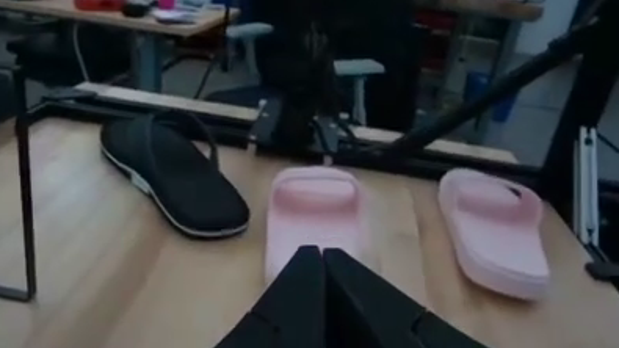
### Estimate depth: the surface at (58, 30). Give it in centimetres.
259 centimetres

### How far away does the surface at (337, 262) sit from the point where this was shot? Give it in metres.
0.10 metres

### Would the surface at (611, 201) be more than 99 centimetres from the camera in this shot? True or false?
False

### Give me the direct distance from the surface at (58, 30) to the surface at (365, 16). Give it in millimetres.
1627 millimetres

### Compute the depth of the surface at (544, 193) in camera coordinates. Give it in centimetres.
74 centimetres

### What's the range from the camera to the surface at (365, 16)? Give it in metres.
2.10 metres

